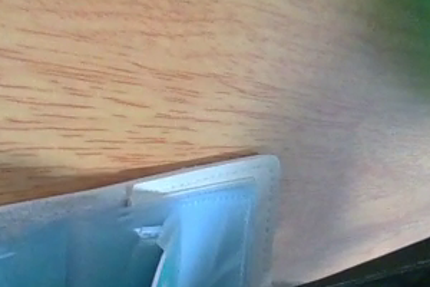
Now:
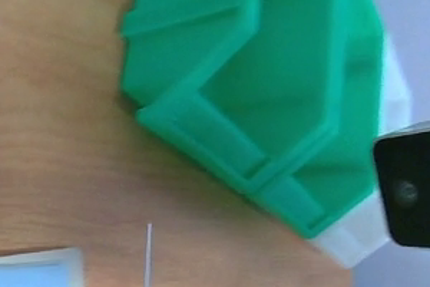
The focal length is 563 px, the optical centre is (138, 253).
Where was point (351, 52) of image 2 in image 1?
out of view
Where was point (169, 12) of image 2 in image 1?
out of view
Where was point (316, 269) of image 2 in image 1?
out of view
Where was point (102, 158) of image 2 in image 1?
out of view
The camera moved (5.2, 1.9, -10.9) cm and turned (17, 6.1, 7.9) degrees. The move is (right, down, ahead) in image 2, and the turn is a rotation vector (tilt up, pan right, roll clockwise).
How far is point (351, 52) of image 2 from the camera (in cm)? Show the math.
In image 1: out of view, so can't triangulate
Estimated depth ≈ 45.8 cm
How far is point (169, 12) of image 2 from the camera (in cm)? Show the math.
In image 1: out of view, so can't triangulate
Estimated depth ≈ 27.6 cm
